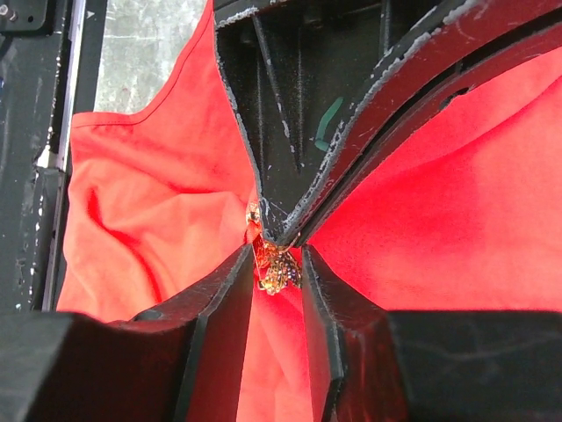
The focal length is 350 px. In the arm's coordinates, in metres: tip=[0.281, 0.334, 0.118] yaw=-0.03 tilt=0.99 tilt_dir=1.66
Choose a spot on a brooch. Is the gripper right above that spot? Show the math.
Brooch: pixel (281, 271)
Spot straight below the gripper: (275, 251)
Offset right in the picture ≈ 0.003 m
Offset up in the picture ≈ -0.008 m
Picture right, in the arm's axes = (cos(yaw), sin(yaw)) = (cos(-0.03), sin(-0.03)) = (1.000, -0.030)
Picture up, in the arm's axes = (-sin(yaw), cos(yaw)) = (0.030, 1.000)
Move = offset right * picture right + offset up * picture up = 0.003 * (1.000, -0.030) + (-0.008) * (0.030, 1.000) = (0.003, -0.008) m
Goal = tip + move = (0.281, 0.334) + (0.003, -0.008) = (0.284, 0.326) m
Length of the move = sqrt(0.003^2 + (-0.008)^2) = 0.009 m
Lined up (within 0.02 m)? 0.009 < 0.02, so yes
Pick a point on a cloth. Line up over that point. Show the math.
Cloth: pixel (140, 202)
Spot straight below the gripper: (275, 251)
Offset right in the picture ≈ -0.130 m
Offset up in the picture ≈ 0.036 m
Picture right, in the arm's axes = (cos(yaw), sin(yaw)) = (cos(-0.03), sin(-0.03)) = (1.000, -0.030)
Picture up, in the arm's axes = (-sin(yaw), cos(yaw)) = (0.030, 1.000)
Move = offset right * picture right + offset up * picture up = -0.130 * (1.000, -0.030) + 0.036 * (0.030, 1.000) = (-0.129, 0.040) m
Goal = tip + move = (0.281, 0.334) + (-0.129, 0.040) = (0.152, 0.374) m
Length of the move = sqrt((-0.129)^2 + 0.040^2) = 0.135 m
Already lined up (within 0.02 m)? 0.135 >= 0.02, so no
